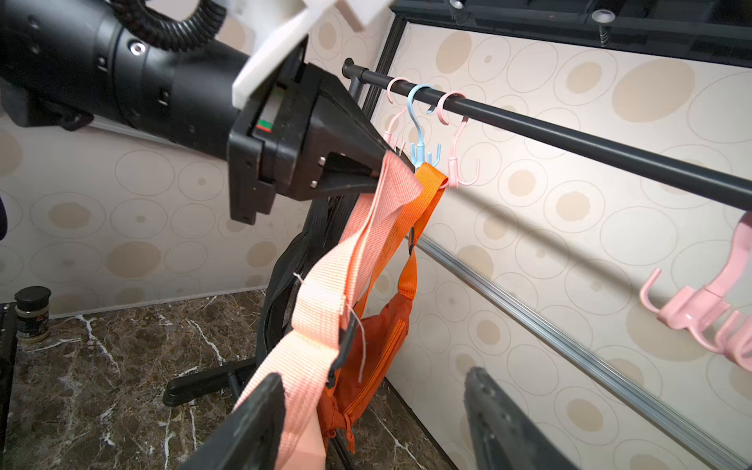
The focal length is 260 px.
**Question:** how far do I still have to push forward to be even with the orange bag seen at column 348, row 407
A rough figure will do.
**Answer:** Ignoring sideways offset, the orange bag seen at column 348, row 407 is ahead of the fingertips along the tool axis by 20 cm.

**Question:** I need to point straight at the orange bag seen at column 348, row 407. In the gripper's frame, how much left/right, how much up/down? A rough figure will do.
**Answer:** In the gripper frame, pointing the fingers straight at the orange bag seen at column 348, row 407 calls for a shift of 4 cm left and 33 cm down.

